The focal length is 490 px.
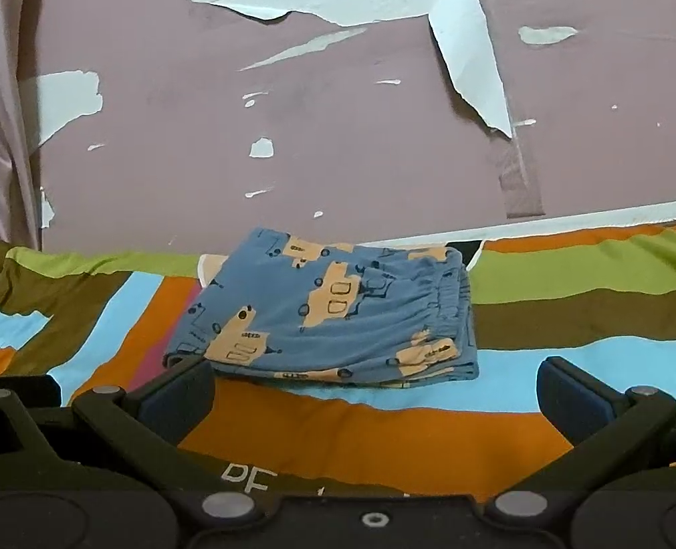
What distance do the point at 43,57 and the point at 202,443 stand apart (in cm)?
51.5

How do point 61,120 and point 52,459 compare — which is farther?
point 61,120

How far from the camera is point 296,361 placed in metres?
0.331

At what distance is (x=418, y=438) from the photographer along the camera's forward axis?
11.16 inches

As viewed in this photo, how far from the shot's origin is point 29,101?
53.1 cm

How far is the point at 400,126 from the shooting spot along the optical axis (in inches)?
20.18

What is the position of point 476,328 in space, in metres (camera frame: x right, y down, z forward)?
(0.104, 0.042, 0.371)

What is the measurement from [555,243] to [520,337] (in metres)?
0.145

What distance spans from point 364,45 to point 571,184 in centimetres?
27.8

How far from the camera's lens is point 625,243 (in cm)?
40.5

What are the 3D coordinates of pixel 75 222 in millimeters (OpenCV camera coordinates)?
(-349, -63, 597)

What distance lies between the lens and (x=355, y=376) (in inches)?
12.40

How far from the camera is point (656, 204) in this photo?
1.696 ft

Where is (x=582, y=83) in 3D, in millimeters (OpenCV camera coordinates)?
(265, -205, 470)

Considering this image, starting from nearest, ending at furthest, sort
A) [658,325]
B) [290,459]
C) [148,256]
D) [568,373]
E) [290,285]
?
[568,373], [290,459], [658,325], [290,285], [148,256]

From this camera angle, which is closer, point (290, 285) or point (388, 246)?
point (290, 285)

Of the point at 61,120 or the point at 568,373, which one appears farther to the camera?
the point at 61,120

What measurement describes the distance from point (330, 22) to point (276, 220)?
22.9 centimetres

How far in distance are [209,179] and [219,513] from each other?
1.761 feet

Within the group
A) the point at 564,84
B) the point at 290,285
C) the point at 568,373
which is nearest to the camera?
the point at 568,373

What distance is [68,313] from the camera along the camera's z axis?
0.456 m

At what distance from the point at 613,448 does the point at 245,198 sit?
1.741 feet

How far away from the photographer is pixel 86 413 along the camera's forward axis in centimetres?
8.2
